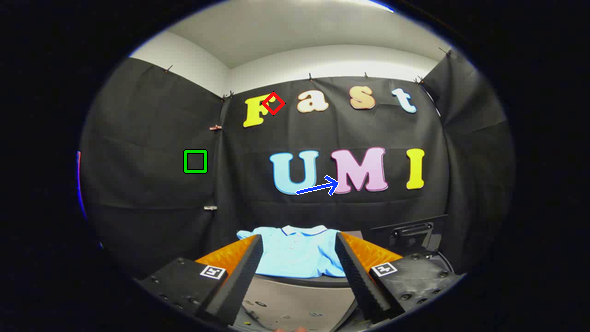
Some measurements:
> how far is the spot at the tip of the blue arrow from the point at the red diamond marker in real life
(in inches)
33.7 inches.
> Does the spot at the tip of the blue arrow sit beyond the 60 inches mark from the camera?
Nope.
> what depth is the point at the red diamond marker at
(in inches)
42.8 inches.
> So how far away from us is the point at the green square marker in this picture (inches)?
36.7 inches.
